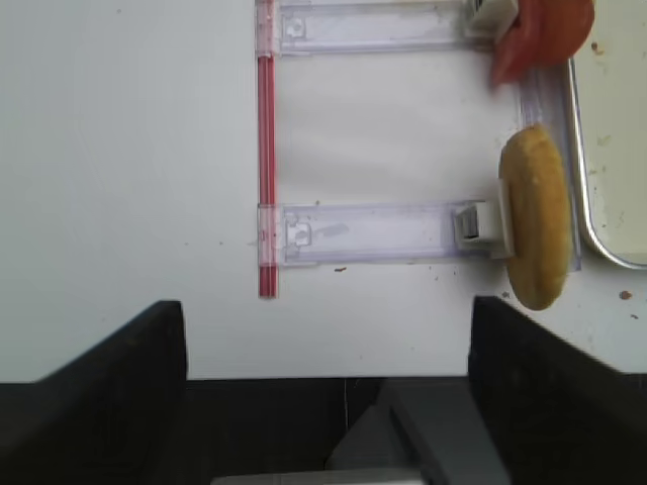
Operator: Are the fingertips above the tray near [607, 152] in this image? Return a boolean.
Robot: False.
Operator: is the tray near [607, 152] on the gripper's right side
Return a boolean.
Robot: true
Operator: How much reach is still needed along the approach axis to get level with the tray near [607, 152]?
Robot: 19.8 centimeters more.
